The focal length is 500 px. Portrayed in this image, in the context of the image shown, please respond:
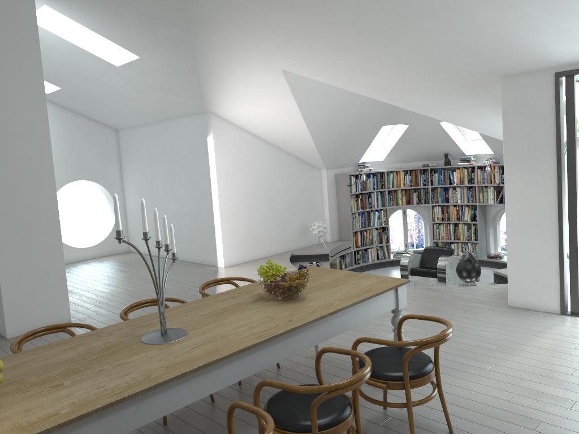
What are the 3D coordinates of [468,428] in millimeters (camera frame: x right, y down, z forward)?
(1127, 1424, 3156)

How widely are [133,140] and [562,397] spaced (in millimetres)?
8822

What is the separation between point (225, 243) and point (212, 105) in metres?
2.30

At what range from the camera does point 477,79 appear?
5402mm

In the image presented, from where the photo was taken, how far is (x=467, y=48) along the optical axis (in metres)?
4.87

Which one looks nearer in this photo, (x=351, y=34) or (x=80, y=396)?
(x=80, y=396)

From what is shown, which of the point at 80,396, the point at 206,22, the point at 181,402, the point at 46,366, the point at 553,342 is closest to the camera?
the point at 80,396

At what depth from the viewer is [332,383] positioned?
7.56 feet

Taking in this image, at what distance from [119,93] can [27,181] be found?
123 inches

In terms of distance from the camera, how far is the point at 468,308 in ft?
17.9

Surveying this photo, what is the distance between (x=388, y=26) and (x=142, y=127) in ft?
20.9

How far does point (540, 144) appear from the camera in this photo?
503cm

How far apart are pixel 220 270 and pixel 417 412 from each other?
5.29 metres

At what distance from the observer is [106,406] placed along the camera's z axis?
2.11 metres

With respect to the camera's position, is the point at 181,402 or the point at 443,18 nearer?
the point at 181,402

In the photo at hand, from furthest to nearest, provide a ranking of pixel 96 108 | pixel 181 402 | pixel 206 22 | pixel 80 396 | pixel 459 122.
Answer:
pixel 96 108
pixel 459 122
pixel 206 22
pixel 181 402
pixel 80 396

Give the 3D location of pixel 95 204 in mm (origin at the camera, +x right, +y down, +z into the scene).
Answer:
(-6696, 100, 17329)

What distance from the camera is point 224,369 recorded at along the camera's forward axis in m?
2.60

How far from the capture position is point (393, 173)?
1054 cm

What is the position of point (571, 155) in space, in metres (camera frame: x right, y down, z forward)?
(2.74, -0.45, 4.86)

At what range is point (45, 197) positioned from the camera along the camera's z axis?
5.81 m

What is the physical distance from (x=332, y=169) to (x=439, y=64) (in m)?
5.04
